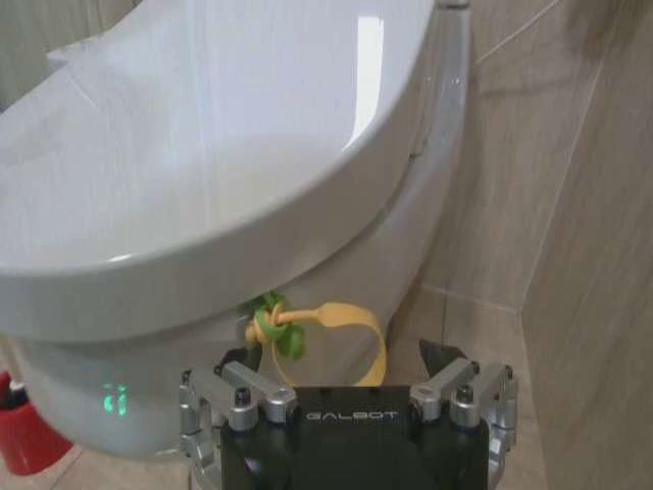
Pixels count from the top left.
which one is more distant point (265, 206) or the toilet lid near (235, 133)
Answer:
the toilet lid near (235, 133)
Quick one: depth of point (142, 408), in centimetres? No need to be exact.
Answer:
~23 cm
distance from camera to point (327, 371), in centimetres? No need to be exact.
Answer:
~29 cm
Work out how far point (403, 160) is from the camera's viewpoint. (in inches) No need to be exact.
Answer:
~13 in
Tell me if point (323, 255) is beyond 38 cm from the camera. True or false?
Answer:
false
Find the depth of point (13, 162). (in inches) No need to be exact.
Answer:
~9 in
